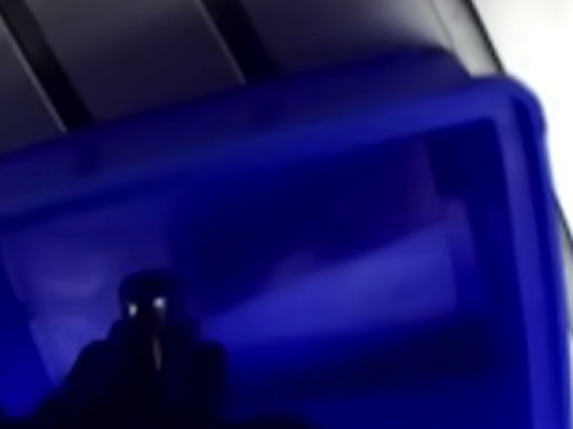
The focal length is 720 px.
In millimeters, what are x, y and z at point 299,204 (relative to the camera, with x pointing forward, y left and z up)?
(185, -3, 3)

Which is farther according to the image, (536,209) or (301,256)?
(301,256)

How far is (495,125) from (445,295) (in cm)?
9.2

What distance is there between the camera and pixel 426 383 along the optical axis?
0.194 meters

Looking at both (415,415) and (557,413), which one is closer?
(557,413)

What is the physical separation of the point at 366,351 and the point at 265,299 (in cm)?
3.2

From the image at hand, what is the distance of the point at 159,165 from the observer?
109mm

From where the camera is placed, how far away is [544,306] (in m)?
0.111

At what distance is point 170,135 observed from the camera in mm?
133

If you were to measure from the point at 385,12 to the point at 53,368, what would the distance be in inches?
5.66

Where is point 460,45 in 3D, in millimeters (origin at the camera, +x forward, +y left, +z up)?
(172, -43, 43)

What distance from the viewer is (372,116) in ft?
0.335

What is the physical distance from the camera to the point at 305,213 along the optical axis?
0.609ft

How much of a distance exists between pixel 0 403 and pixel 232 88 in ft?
0.379

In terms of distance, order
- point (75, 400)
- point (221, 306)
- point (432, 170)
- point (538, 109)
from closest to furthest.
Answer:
point (538, 109) → point (75, 400) → point (432, 170) → point (221, 306)

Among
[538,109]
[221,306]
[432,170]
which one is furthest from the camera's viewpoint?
[221,306]

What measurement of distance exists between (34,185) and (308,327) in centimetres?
9.7

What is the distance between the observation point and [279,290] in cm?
19.4

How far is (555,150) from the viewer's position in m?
0.173

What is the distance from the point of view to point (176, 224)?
0.627ft

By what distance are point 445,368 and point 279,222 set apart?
6.2cm

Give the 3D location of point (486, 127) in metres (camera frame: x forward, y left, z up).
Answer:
(0.118, -0.034, 0.015)

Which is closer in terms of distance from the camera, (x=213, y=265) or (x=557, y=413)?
(x=557, y=413)
